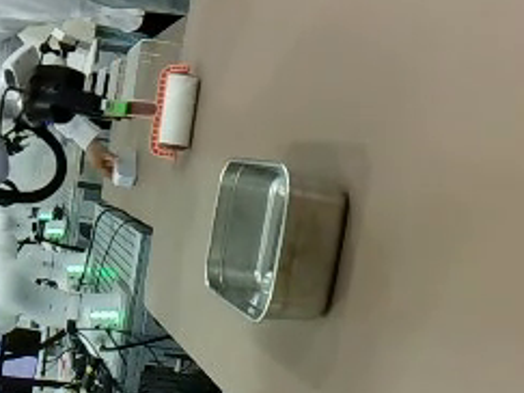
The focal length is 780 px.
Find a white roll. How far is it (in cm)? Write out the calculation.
Pixel: (182, 87)
Endpoints: (173, 144), (182, 74)
Size in the image = √((182 - 173)² + (144 - 74)²) = 71 px
Actual size ≈ 10.1 cm
Depth = focal length · actual size / size in the image = 780 · 10.1 / 71 = 111.0 cm
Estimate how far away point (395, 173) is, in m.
0.535
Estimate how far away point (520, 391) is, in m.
0.379
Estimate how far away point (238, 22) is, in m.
0.945
